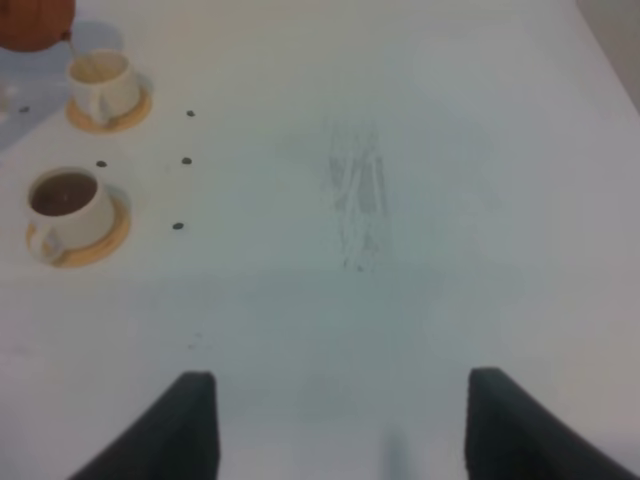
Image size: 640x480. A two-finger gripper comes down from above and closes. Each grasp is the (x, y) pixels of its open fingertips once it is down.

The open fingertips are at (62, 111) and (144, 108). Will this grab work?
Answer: Yes

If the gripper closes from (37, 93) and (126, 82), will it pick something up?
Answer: No

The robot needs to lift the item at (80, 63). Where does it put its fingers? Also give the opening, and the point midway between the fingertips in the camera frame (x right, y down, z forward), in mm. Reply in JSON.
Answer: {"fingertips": [[64, 108], [152, 87]], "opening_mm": 77, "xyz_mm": [-184, -129, 536]}

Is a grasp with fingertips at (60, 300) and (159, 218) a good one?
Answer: No

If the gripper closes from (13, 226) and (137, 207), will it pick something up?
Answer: Yes

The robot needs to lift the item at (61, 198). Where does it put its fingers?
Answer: [[21, 241], [126, 200]]

